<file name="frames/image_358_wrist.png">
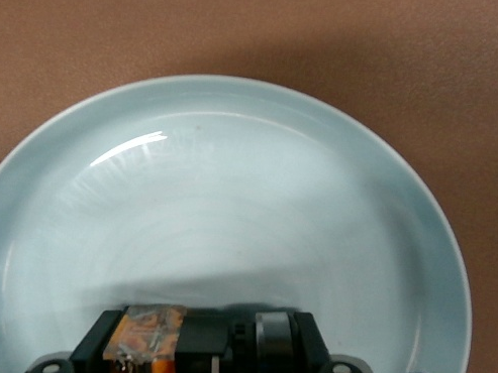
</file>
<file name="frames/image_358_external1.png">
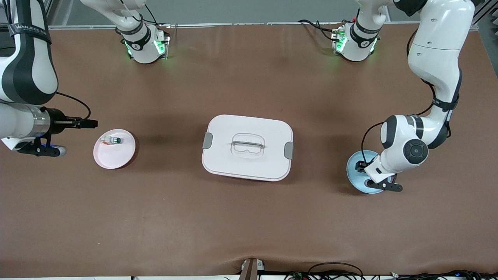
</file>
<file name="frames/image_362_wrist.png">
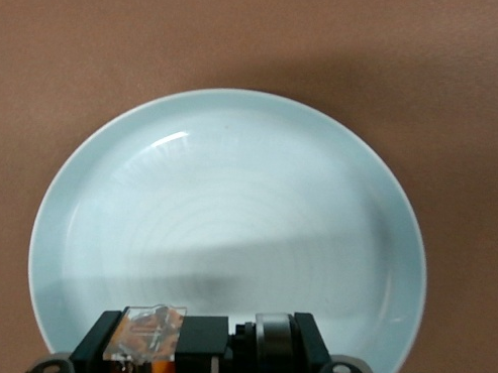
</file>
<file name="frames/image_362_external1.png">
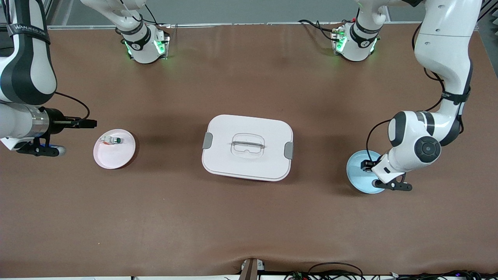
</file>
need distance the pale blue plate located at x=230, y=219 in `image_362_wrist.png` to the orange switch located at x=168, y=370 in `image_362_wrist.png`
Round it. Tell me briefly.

Estimated: 0.08 meters.

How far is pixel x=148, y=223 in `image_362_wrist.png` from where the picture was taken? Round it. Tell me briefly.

The depth is 0.19 meters.

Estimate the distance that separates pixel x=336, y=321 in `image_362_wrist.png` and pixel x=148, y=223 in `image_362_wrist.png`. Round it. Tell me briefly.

roughly 0.11 meters

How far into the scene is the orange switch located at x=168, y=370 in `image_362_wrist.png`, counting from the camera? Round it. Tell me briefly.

I'd estimate 0.12 meters.

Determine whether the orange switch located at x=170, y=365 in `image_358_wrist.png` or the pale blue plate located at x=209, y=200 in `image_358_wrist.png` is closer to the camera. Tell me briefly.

The orange switch is closer to the camera.

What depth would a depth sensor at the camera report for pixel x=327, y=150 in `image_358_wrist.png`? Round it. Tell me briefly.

Roughly 0.13 meters.

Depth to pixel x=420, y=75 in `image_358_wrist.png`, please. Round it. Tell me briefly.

Approximately 0.14 meters.

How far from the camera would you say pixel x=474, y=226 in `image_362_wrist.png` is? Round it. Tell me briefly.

Depth: 0.20 meters.

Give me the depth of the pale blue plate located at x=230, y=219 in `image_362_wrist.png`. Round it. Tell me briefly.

0.19 meters from the camera.

